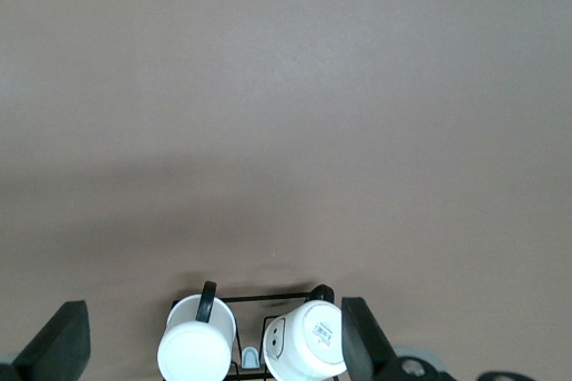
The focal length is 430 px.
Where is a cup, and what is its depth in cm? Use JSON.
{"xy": [198, 337], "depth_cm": 50.9}
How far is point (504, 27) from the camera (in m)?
0.597
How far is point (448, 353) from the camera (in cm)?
66.1
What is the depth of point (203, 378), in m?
0.513
